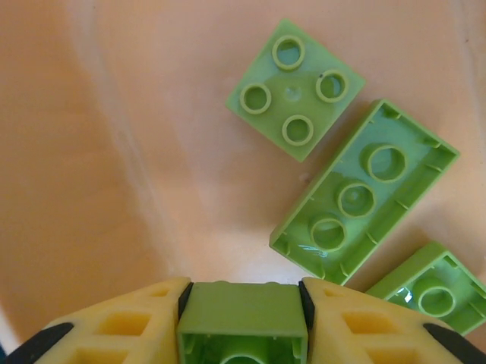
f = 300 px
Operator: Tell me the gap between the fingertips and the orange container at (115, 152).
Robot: About 0.074 metres
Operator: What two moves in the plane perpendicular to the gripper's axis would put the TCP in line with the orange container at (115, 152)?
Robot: Left 0.052 metres, up 0.031 metres
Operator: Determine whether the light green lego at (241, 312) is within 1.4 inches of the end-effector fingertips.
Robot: Yep
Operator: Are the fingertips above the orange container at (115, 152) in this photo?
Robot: Nope
